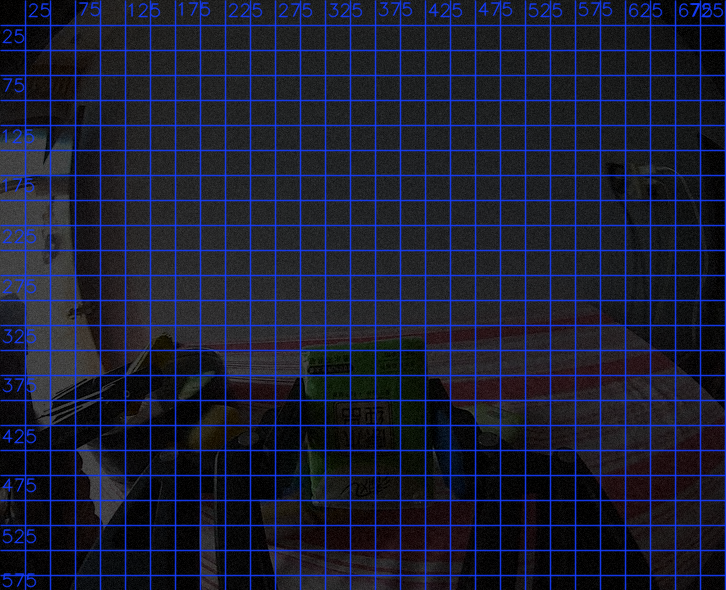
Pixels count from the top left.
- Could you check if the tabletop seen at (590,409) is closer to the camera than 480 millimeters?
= Yes.
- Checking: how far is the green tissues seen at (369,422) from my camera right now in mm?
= 97
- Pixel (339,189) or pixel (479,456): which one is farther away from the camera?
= pixel (339,189)
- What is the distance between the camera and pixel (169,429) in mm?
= 219
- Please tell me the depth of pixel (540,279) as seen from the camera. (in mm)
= 474
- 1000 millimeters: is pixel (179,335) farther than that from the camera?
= No.
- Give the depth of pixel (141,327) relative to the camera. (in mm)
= 736
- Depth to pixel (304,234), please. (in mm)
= 538
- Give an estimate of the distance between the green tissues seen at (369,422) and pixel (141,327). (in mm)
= 1010
